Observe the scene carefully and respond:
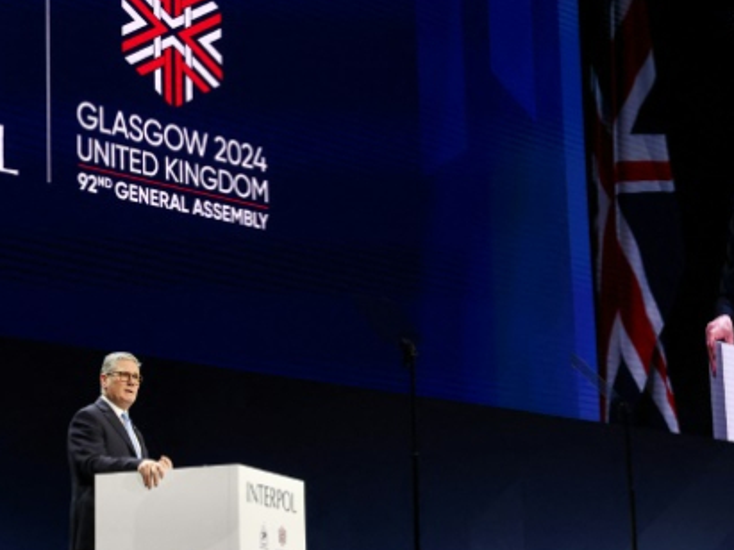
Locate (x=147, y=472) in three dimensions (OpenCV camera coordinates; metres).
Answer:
(-0.59, 0.53, 4.52)

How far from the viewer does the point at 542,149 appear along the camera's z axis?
8.47 meters

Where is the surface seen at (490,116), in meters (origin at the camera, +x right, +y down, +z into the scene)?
(0.59, -0.76, 8.21)

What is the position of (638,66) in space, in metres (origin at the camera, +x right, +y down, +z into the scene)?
(1.49, -1.14, 9.45)

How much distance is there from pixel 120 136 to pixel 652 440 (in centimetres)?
401

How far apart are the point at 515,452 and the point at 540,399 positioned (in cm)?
57

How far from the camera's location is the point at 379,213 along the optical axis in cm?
747

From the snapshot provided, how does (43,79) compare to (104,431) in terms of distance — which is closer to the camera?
(104,431)

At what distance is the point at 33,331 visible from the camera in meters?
5.99

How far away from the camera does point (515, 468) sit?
850 centimetres

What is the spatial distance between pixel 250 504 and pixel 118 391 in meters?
0.85

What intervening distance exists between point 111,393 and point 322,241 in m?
2.11

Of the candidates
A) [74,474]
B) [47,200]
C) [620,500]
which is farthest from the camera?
[620,500]

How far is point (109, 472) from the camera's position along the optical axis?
4.82 m

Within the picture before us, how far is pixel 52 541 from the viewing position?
6.46 m

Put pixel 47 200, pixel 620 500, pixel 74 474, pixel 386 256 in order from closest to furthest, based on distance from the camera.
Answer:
pixel 74 474 → pixel 47 200 → pixel 386 256 → pixel 620 500

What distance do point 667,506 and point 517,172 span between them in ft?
7.28

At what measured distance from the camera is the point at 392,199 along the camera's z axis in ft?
24.8

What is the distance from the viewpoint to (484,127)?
8164 millimetres

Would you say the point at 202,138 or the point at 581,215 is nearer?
the point at 202,138

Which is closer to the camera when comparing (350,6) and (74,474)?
(74,474)

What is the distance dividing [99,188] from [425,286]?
1.82 meters

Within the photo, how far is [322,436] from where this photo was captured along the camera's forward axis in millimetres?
7615
